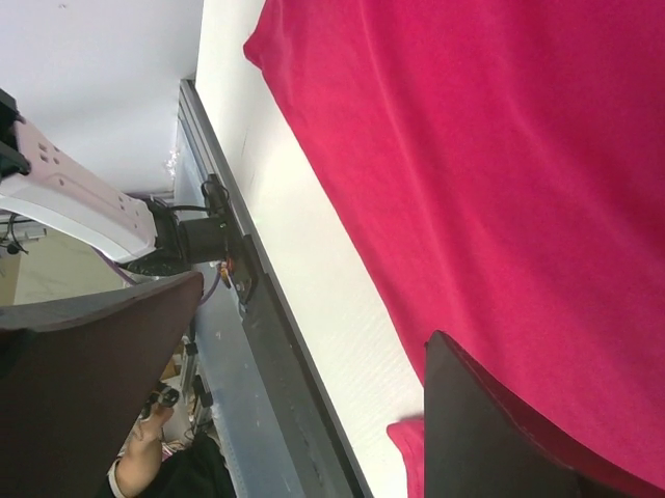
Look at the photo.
**Estimate how far from the lens pixel (247, 305) is. Answer in centimetres. No need to be exact. Leave out the unit.**
56

**Tell me how much more distant pixel (489, 93) is than pixel (443, 420). Answer in centimetres. No need to be exact. Leave out the unit.**
7

**Need depth of pixel (373, 344) from the camera. Answer in centimetres. No need to be exact. Leave out the unit.**
37

**Compare the depth of pixel (496, 198) and pixel (606, 155); which is closer to the camera?**
pixel (606, 155)

**Depth to pixel (648, 134), please. Answer in centimetres. No need to be exact. Leave out the unit.**
14

